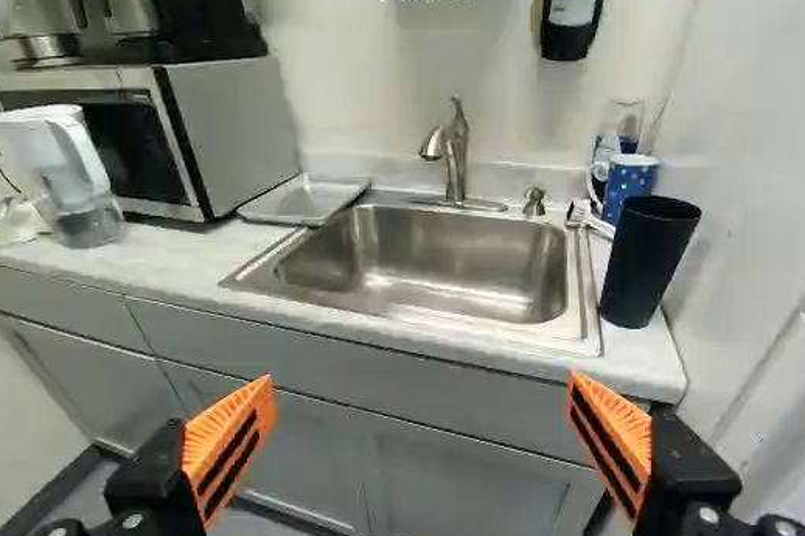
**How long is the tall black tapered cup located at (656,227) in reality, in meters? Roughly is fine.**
0.18 m

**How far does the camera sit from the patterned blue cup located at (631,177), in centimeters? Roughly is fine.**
72 cm

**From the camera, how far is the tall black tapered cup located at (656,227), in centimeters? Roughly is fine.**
43 cm

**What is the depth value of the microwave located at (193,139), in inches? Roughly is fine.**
29 in

